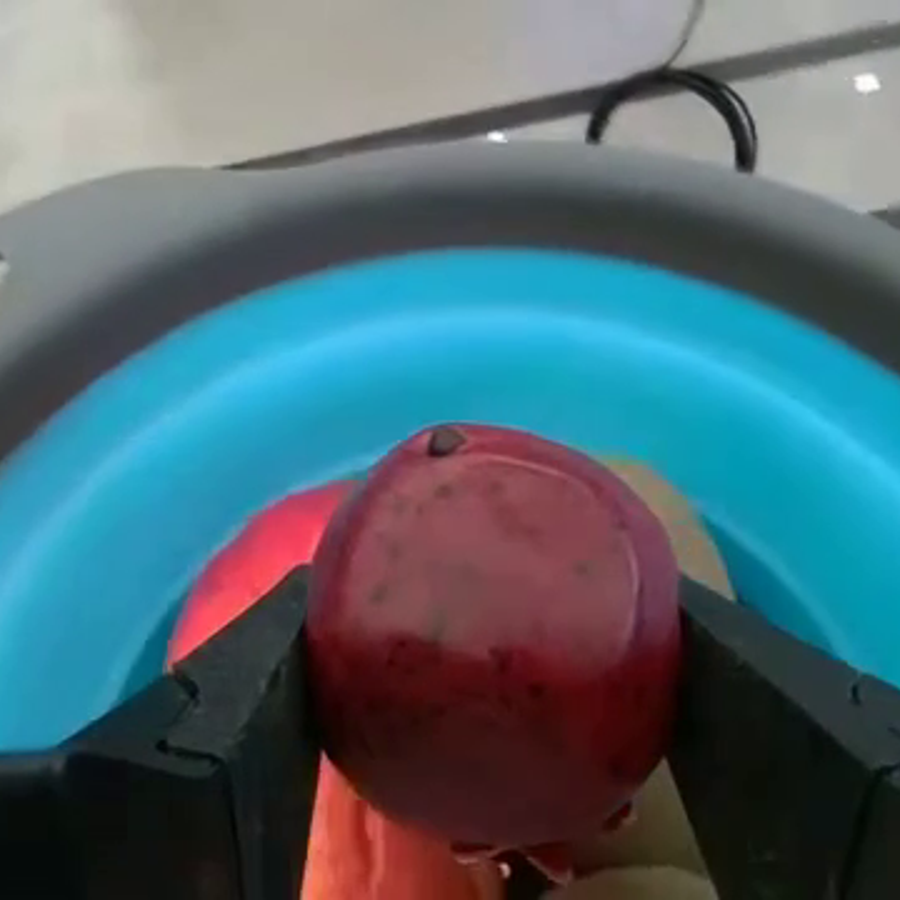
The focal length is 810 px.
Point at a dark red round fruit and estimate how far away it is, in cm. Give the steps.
Position in the image: (488, 623)
Opposite edges: (493, 428), (493, 846)
Size in the image = 846 - 428 = 418 px
True size ~ 4.5 cm
Depth = focal length * true size / size in the image = 810 * 4.5 / 418 = 8.7 cm
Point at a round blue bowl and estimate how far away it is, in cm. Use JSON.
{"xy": [858, 501], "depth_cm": 13.1}
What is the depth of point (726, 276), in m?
0.13
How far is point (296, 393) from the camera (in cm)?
14.9
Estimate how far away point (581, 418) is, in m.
0.15
